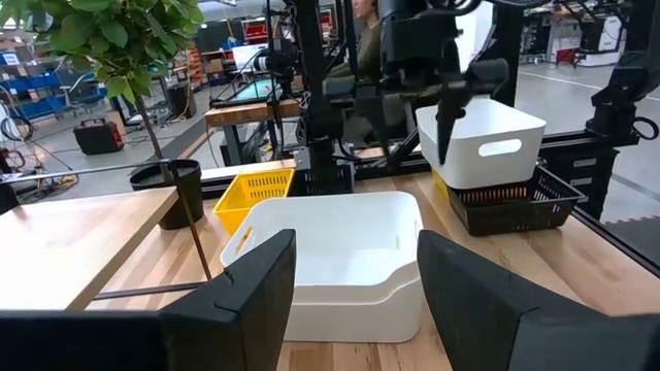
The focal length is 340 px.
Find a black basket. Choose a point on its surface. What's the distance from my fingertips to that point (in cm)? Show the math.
Where the fingertips would meet: pixel (363, 246), depth ≈ 11.0 cm
Black basket: pixel (320, 181), depth ≈ 69.2 cm
Ahead = object depth - fingertip depth = 69.2 - 11.0 = 58.2 cm
Right of the fingertips ≈ -3.5 cm
Down from the fingertips ≈ -3.2 cm
Total distance = sqrt(ahead^2 + right^2 + down^2) = sqrt(58.2^2 + (-3.5)^2 + (-3.2)^2) = 58.4 cm
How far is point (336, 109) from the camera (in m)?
0.630
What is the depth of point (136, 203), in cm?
36.4
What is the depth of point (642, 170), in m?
2.399
